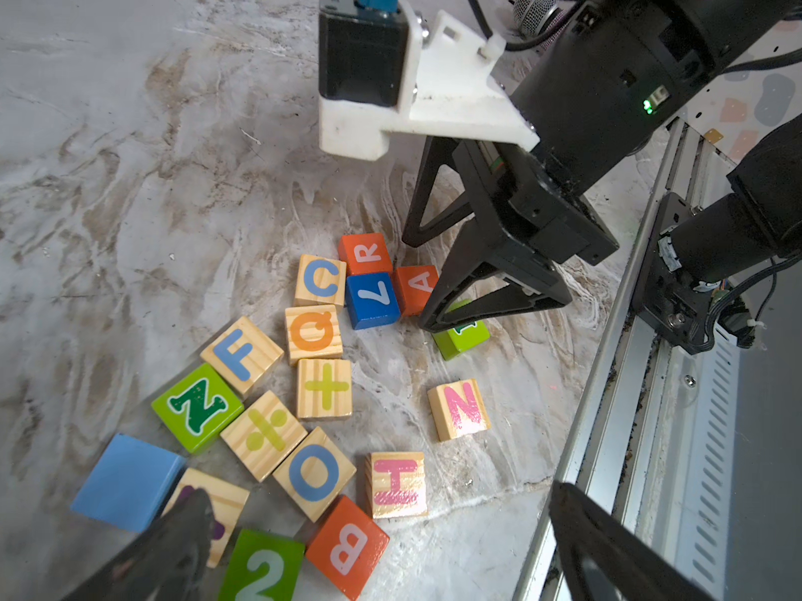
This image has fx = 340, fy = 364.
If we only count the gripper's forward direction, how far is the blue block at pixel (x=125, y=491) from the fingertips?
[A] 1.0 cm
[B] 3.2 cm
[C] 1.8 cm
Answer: B
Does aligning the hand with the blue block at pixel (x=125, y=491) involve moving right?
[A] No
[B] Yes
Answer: A
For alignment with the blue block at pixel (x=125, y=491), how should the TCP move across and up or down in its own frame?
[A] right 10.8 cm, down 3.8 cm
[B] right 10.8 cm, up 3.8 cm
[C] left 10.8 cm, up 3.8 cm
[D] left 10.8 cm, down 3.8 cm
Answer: D
